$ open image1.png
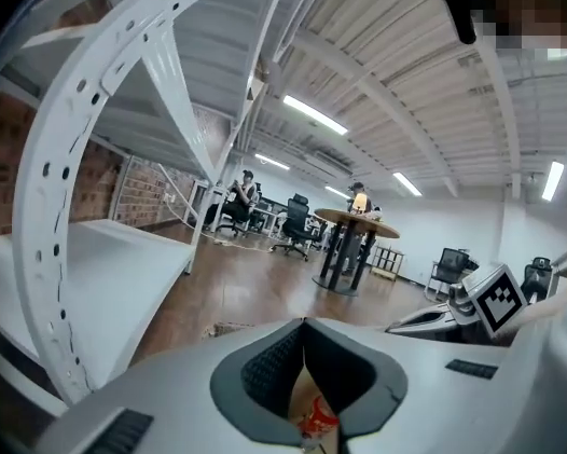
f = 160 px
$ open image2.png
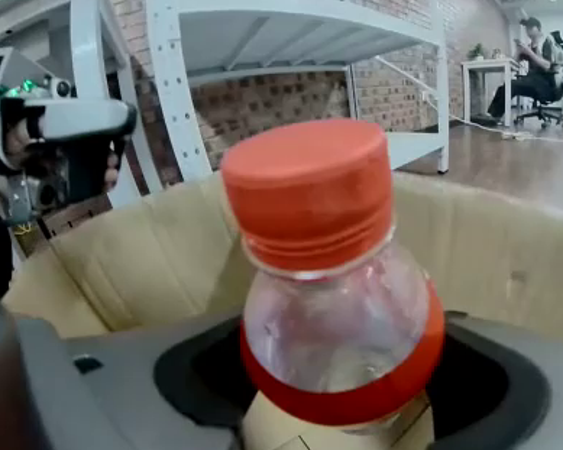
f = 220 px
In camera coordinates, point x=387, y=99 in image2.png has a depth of 123 cm.
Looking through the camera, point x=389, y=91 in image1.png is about 176 cm away.
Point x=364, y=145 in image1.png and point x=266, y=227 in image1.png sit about 380 cm from each other.
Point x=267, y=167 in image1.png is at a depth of 510 cm.
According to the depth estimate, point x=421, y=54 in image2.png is 123 cm from the camera.
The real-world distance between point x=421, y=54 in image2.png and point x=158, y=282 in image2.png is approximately 218 cm.
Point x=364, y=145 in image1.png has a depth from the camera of 345 cm.
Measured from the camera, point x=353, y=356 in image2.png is 7 cm away.
